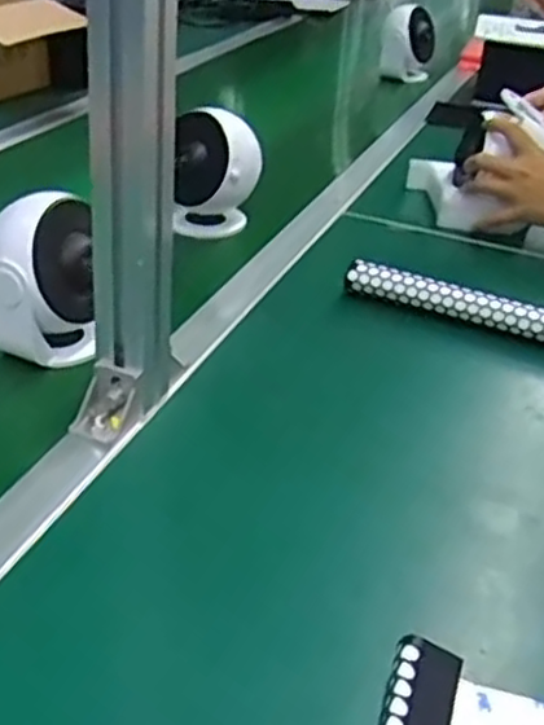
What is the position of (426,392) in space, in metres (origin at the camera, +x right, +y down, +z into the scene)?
(0.115, 0.022, 0.681)

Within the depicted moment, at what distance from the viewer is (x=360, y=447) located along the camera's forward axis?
2.083ft

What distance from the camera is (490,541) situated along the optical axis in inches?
22.20

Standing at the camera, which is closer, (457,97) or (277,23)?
(457,97)

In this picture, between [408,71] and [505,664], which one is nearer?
[505,664]

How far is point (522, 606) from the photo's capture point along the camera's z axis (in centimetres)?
52.5

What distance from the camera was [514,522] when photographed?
58.1cm

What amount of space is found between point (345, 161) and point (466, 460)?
1.780 m

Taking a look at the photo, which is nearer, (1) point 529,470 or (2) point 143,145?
(2) point 143,145

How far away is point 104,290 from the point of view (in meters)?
0.606

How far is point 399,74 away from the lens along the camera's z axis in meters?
1.465

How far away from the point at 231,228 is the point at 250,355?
0.298 m

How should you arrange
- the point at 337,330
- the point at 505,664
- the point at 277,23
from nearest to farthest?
1. the point at 505,664
2. the point at 337,330
3. the point at 277,23

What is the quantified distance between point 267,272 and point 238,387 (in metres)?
0.359

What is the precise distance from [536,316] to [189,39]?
125.8 cm

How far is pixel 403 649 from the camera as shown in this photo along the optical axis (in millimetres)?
466

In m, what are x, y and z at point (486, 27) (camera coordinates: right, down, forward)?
(0.315, -0.492, 1.303)

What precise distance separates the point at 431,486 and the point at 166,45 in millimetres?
326

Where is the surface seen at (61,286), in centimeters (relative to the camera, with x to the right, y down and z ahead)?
(-15.6, -5.6, 66.7)

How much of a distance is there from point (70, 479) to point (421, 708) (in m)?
0.289

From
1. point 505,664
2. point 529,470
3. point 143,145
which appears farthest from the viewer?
point 529,470

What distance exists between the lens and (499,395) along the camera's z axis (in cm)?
70.0

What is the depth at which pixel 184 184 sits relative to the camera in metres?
0.904
